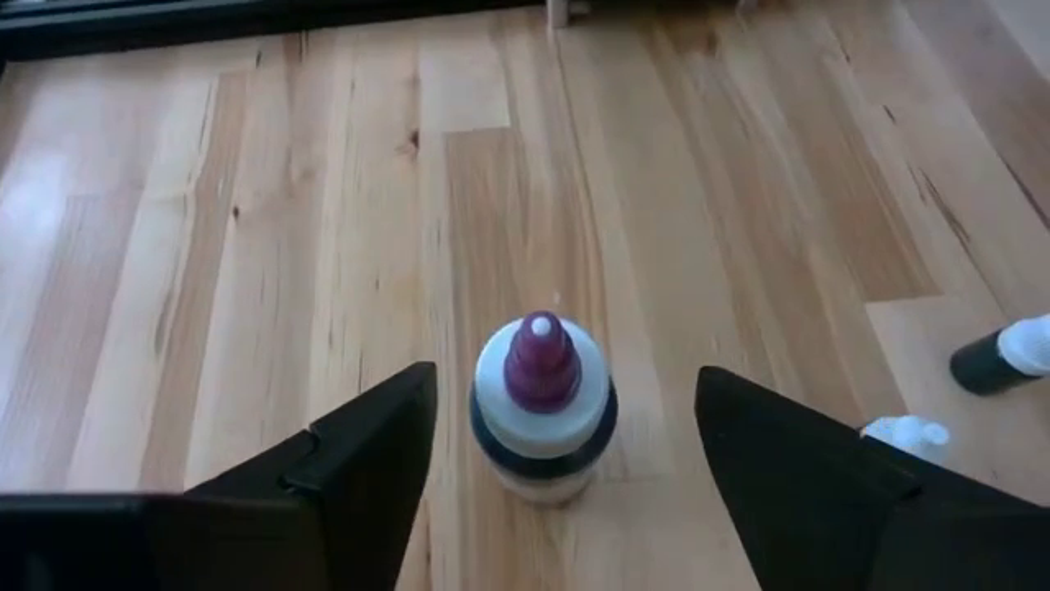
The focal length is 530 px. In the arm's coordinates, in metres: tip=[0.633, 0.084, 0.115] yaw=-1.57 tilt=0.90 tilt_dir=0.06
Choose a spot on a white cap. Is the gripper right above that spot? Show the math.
White cap: pixel (1022, 343)
Where the gripper would land: (578, 392)
Offset right in the image ~ 0.146 m
Offset up in the image ~ 0.037 m
Image right, in the arm's axes = (cos(yaw), sin(yaw)) = (cos(-1.57), sin(-1.57)) = (0.001, -1.000)
Image up, in the arm's axes = (-sin(yaw), cos(yaw)) = (1.000, 0.001)
Move = offset right * image right + offset up * image up = 0.146 * (0.001, -1.000) + 0.037 * (1.000, 0.001) = (0.037, -0.146) m
New position = tip + move = (0.633, 0.084) + (0.037, -0.146) = (0.670, -0.062) m
Distance to move = sqrt(0.037**2 + (-0.146)**2) = 0.151 m
Lined up (within 0.02 m)? 0.151 >= 0.02, so no
